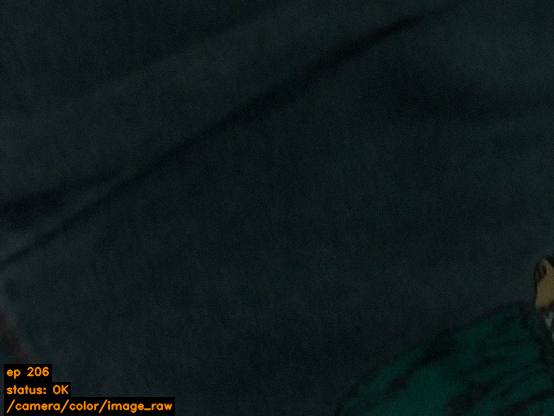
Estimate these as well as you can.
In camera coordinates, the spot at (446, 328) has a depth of 24 centimetres.
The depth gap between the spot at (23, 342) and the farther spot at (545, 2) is 6 centimetres.
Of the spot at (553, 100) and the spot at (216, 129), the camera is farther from the spot at (553, 100).
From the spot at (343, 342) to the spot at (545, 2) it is 12 centimetres.
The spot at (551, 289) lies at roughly 25 centimetres from the camera.
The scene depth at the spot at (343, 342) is 23 centimetres.
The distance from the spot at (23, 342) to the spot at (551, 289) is 14 centimetres.
